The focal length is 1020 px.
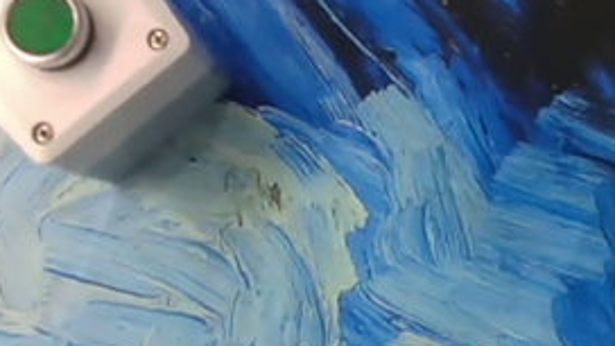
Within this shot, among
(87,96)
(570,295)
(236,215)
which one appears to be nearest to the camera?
(87,96)

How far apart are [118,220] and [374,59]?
12.8 cm

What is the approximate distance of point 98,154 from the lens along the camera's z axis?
1.313 feet

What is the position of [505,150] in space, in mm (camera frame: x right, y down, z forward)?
(83, -10, 423)

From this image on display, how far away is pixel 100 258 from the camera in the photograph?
44.5 cm

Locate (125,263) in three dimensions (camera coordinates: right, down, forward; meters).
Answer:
(-0.076, 0.039, 0.443)

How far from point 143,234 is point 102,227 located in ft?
0.058

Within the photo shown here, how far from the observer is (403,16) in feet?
1.432

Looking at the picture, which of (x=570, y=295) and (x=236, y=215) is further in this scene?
(x=236, y=215)

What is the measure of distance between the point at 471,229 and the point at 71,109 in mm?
164

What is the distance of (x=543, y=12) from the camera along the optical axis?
42.7 centimetres

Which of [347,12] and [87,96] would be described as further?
[347,12]

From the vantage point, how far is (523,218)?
1.373 feet

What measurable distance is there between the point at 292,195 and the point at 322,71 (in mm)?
54

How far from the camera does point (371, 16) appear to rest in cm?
43.9

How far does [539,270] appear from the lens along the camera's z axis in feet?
1.361

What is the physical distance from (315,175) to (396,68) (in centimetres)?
5.7

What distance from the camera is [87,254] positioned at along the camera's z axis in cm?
44.6

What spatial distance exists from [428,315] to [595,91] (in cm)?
11.7

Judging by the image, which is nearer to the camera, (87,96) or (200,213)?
(87,96)

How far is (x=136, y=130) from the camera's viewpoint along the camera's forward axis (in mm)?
407

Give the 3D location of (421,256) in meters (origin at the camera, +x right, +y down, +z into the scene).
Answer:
(0.048, 0.035, 0.423)

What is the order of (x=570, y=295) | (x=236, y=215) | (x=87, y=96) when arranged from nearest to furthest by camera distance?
(x=87, y=96)
(x=570, y=295)
(x=236, y=215)
